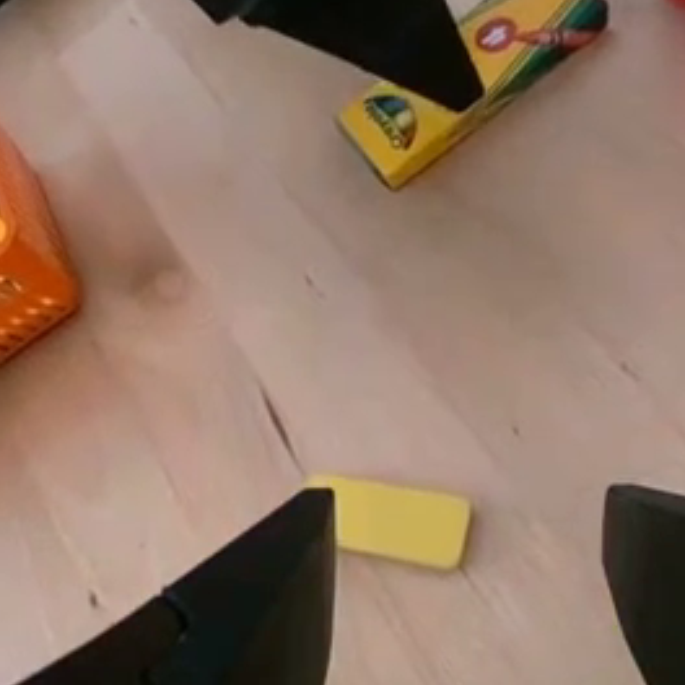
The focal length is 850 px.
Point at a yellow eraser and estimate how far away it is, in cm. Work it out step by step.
Position in the image: (400, 525)
Edge pixels: (381, 553), (392, 487)
Size in the image = √((392 - 381)² + (553 - 487)²) = 67 px
Actual size ≈ 2.0 cm
Depth = focal length · actual size / size in the image = 850 · 2.0 / 67 = 25.4 cm
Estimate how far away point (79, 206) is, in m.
0.355
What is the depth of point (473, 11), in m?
0.309
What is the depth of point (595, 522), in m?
0.245
